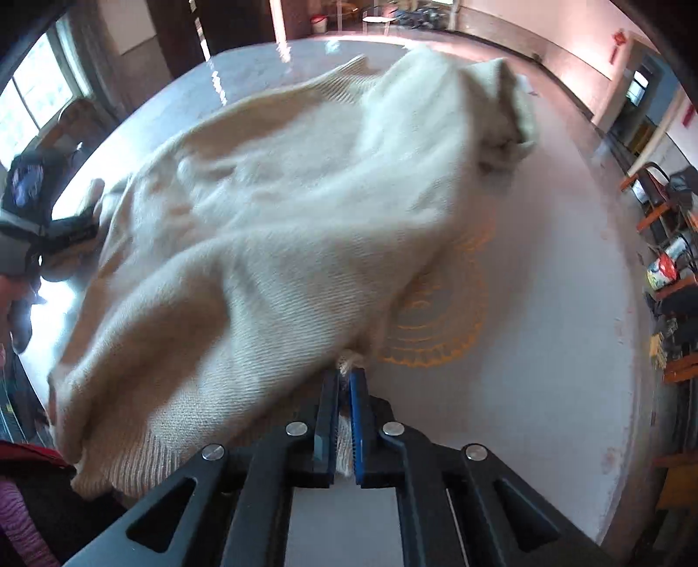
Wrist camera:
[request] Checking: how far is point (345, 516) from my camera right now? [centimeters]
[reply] 13.3
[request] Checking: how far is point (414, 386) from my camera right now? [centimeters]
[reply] 16.4
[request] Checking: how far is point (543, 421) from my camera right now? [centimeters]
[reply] 14.4
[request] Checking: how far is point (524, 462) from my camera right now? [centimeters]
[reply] 13.5
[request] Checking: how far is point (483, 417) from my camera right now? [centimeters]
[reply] 15.2
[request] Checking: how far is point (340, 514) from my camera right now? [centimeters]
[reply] 13.4
